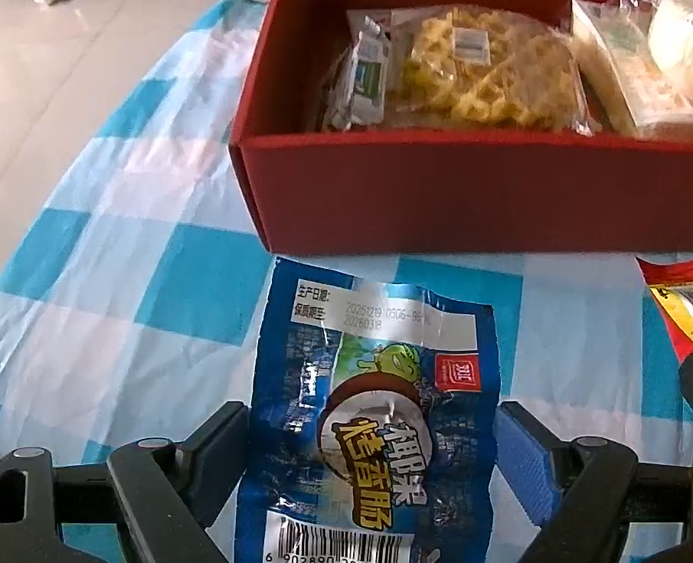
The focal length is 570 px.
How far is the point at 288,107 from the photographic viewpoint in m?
0.261

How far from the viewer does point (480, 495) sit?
0.139 meters

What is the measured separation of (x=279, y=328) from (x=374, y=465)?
0.044 metres

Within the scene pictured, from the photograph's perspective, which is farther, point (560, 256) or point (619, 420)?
point (560, 256)

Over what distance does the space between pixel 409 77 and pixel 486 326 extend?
0.139 m

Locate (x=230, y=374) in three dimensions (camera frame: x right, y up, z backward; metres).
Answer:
(-0.048, -0.038, -0.229)

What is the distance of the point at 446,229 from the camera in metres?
0.232

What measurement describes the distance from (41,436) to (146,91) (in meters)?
0.219

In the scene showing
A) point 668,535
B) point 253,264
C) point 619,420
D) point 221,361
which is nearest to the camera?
point 668,535

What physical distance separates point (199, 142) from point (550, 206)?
0.618 feet

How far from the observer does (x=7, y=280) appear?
26.8 centimetres

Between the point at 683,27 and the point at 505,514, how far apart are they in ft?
0.725

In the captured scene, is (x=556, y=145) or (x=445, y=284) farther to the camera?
(x=445, y=284)

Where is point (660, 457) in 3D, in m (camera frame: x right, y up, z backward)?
(0.121, -0.069, -0.191)

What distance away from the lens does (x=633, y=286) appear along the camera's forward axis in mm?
230

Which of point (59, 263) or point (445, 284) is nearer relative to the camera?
point (445, 284)

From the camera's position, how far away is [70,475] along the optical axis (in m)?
0.089

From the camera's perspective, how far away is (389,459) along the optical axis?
0.138 m

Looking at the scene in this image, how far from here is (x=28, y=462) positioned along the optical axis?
0.087 metres

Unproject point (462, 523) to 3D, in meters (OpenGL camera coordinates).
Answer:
(0.029, -0.062, -0.136)

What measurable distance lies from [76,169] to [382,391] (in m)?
0.250

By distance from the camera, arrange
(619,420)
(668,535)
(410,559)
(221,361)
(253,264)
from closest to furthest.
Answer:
(410,559) < (668,535) < (619,420) < (221,361) < (253,264)

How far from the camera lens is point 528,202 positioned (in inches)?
8.45
